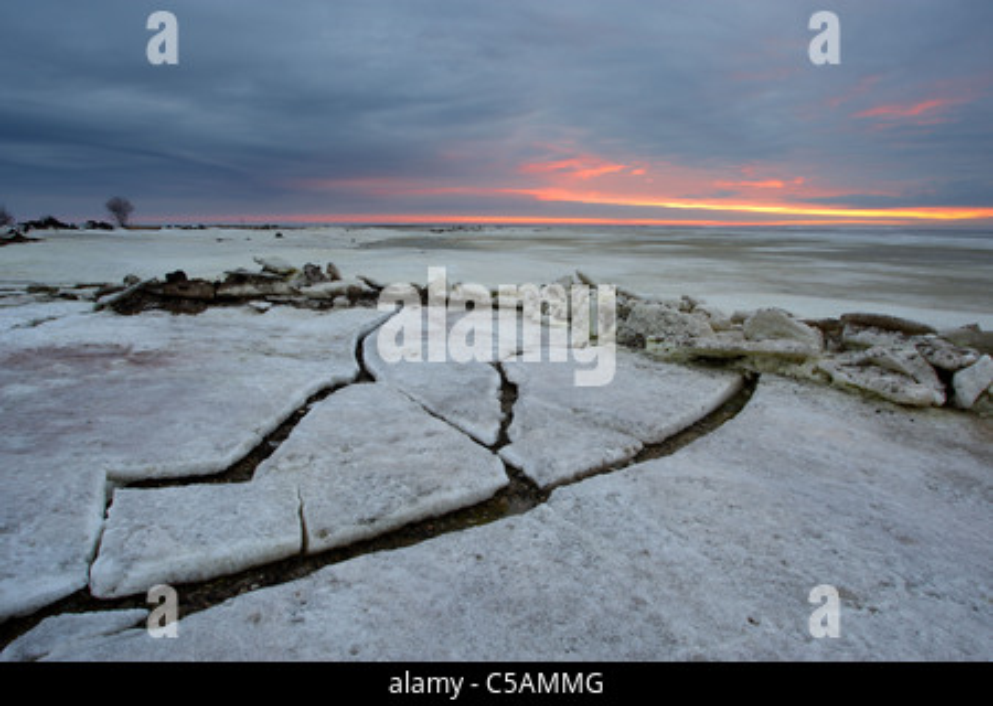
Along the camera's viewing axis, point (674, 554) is 2.89m out.
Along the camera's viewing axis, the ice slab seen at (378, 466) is 3.60m out.
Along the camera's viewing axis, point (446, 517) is 3.31m out.
